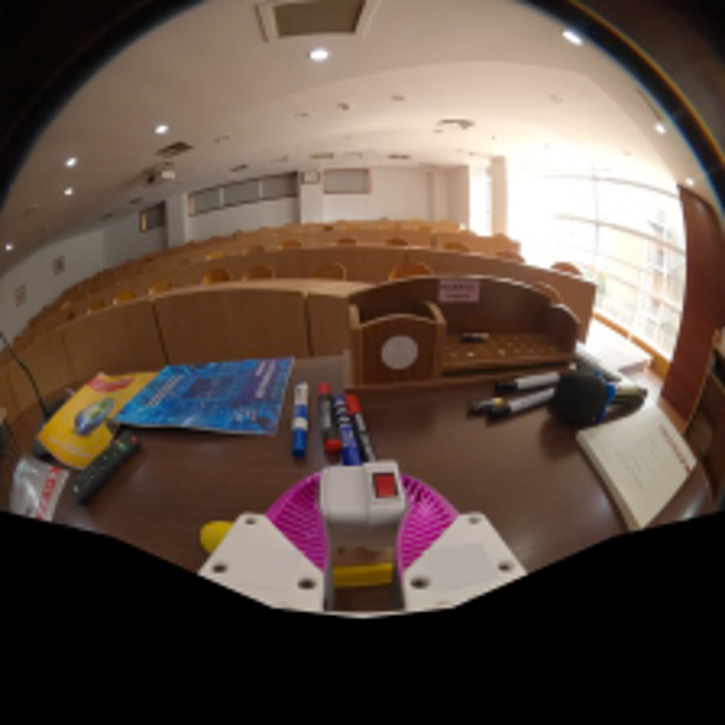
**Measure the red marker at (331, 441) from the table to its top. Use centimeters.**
1.5 centimetres

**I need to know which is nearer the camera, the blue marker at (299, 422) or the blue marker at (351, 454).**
the blue marker at (351, 454)

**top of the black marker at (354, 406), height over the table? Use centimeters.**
1.5 centimetres

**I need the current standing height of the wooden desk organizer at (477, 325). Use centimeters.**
13.1 centimetres

